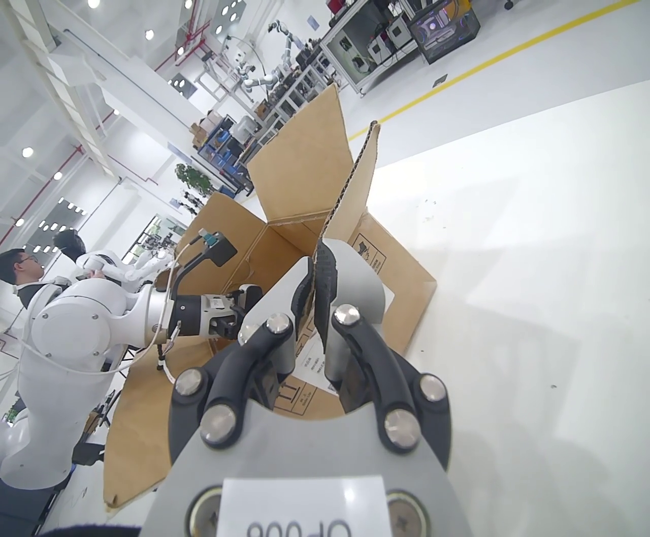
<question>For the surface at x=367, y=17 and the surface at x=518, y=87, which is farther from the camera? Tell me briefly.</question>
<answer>The surface at x=367, y=17 is further.</answer>
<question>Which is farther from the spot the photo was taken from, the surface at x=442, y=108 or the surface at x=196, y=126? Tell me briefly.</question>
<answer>I'd go with the surface at x=196, y=126.</answer>
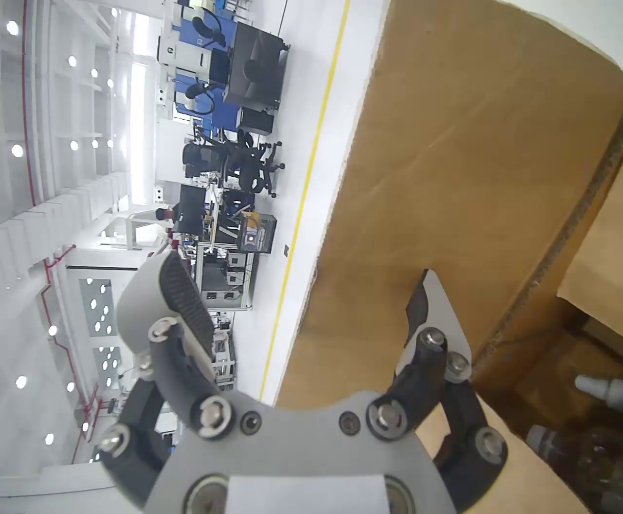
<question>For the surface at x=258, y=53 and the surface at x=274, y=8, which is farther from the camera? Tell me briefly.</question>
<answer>The surface at x=274, y=8 is further.</answer>
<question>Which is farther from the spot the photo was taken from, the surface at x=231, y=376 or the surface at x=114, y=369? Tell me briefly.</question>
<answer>I'd go with the surface at x=114, y=369.</answer>
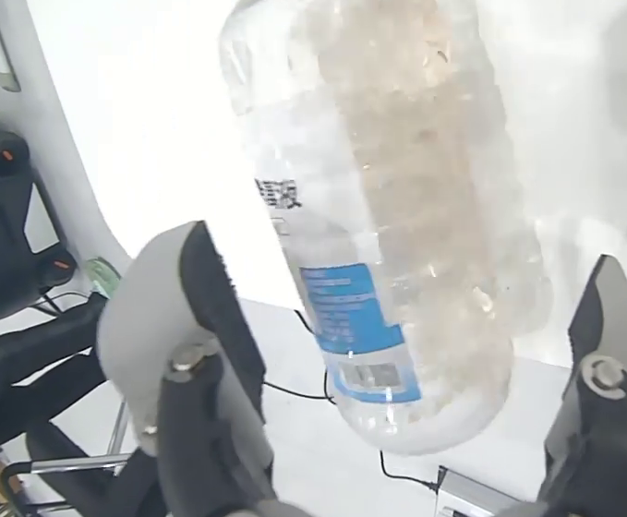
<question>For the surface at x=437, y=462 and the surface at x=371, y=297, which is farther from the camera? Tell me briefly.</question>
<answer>The surface at x=437, y=462 is further.</answer>
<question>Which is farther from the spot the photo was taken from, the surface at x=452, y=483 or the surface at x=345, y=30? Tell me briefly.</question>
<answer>I'd go with the surface at x=452, y=483.</answer>
